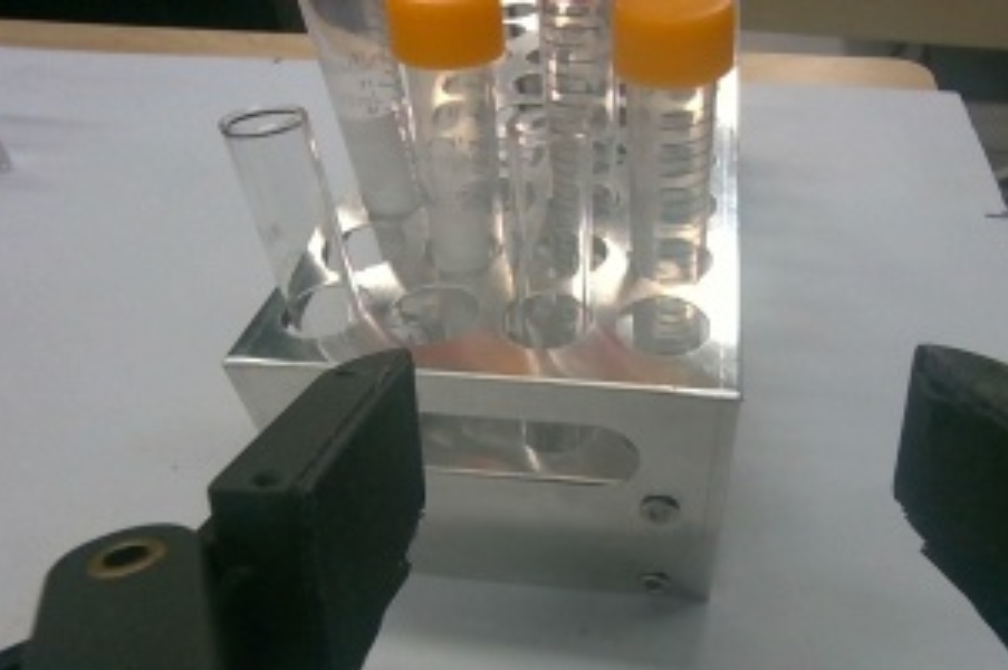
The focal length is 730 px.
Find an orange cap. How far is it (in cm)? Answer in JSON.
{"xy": [674, 35], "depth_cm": 11.7}
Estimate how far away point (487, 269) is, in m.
0.160
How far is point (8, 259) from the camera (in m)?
0.299
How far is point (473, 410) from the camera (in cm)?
14.4
